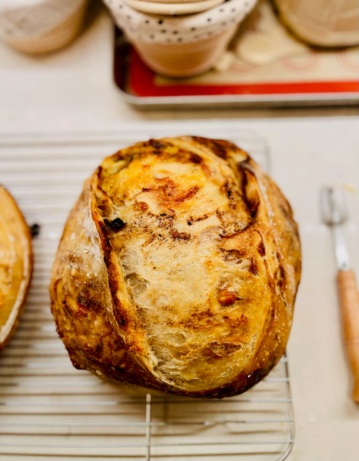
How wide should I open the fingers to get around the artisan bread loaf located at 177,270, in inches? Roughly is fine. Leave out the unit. 8
